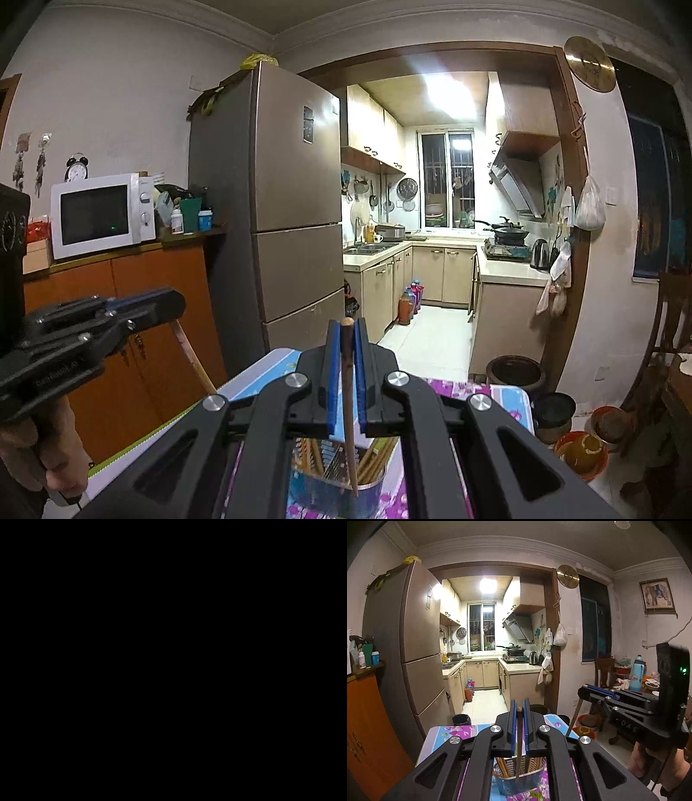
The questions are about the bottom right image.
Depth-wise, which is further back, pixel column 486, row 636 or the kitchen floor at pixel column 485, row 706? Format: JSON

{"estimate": "pixel column 486, row 636"}

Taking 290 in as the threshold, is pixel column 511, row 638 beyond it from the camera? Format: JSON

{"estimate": false}

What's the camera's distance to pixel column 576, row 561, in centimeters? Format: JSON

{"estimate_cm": 131.8}

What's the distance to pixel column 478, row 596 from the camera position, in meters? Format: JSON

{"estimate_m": 2.804}

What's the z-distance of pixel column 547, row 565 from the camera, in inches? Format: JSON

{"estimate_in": 49.6}

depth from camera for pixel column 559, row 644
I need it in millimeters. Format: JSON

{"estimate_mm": 1431}

